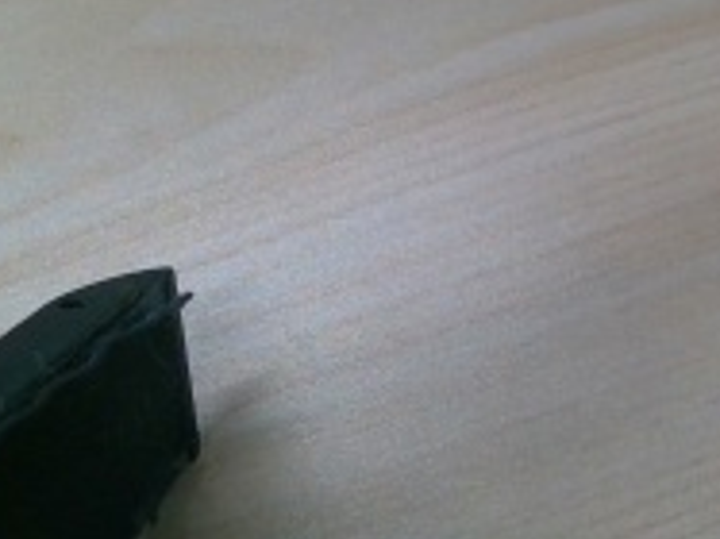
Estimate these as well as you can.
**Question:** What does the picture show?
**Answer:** It shows a close view of a light wood-grain surface with a dark object, likely a gripper finger, at the lower left.

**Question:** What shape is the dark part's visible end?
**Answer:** It is blunt and angular, with a nearly straight end edge and a curved, sloping top.

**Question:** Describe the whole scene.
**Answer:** A pale surface with wood grain fills most of the view, with streaks running diagonally across it. A dark, nearly black object with a rough edge pokes in at the lower left, probably part of the gripper. The image is soft and slightly blurry, and nothing else is clearly visible.

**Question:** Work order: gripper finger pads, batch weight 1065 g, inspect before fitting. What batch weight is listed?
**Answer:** The listed batch weight is 1065 g.

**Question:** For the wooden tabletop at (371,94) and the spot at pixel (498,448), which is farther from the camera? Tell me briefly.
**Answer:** It would be the wooden tabletop at (371,94).

